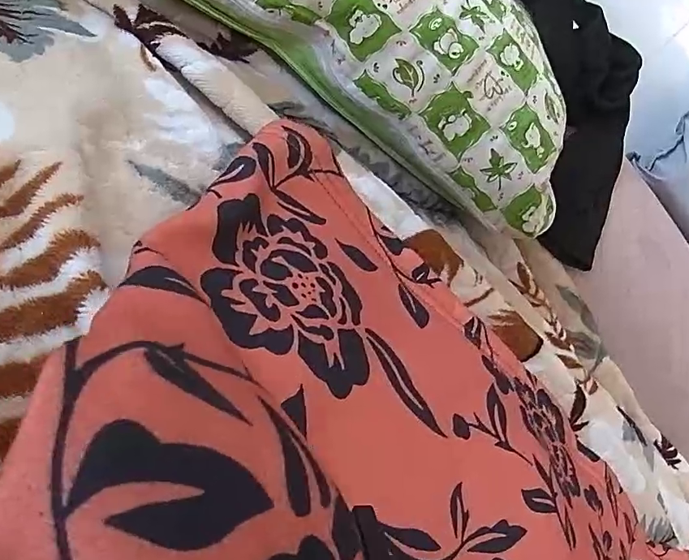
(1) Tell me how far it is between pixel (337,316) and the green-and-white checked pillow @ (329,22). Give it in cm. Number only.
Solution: 24.1
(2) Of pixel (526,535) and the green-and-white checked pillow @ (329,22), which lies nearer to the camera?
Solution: pixel (526,535)
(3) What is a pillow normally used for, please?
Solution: Resting the head on
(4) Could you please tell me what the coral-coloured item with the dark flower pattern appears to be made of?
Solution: Fabric
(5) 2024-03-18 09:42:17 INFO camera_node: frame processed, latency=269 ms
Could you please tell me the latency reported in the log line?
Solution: 269 ms
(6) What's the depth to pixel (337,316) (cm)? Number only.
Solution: 17.5
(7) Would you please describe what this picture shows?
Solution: A coral fabric with dark flowers lies on a cream, brown and grey patterned blanket, with a green-and-white checked pillow and some black cloth nearby.
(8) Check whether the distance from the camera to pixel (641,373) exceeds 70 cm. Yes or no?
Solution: No
